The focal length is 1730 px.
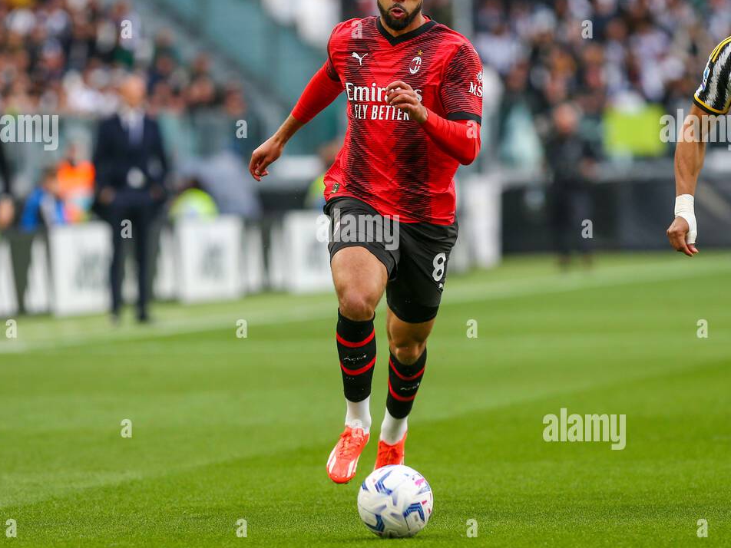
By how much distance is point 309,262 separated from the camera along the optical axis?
1014 inches

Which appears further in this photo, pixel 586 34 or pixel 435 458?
pixel 586 34

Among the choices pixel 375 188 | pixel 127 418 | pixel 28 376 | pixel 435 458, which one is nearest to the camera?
pixel 375 188

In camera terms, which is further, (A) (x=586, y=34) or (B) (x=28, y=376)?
(A) (x=586, y=34)

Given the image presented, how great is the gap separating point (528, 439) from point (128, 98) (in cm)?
936

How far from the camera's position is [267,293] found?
25.1 meters

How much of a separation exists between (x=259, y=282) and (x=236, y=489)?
53.3 ft

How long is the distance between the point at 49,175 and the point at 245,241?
11.9ft

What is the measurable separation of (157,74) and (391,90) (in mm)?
22126

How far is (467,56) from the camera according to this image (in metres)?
8.44

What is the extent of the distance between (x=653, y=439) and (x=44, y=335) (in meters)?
9.42

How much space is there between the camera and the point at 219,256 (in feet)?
78.8

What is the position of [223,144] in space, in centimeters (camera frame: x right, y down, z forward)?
(-228, -208, 2787)

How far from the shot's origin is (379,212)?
8.53 metres

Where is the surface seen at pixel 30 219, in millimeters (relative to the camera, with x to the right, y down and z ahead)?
(-4235, -684, 21900)

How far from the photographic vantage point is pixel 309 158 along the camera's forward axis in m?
30.8

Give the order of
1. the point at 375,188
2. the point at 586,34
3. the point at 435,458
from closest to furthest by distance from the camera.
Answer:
the point at 375,188
the point at 435,458
the point at 586,34

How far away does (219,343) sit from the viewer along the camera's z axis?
17.7 metres

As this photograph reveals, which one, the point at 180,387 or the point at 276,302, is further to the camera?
the point at 276,302

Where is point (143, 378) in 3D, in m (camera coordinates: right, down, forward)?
(-1.85, 0.88, 14.49)

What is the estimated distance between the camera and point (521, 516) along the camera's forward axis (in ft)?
26.1

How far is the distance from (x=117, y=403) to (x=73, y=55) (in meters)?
17.3

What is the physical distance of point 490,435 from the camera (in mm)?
11110
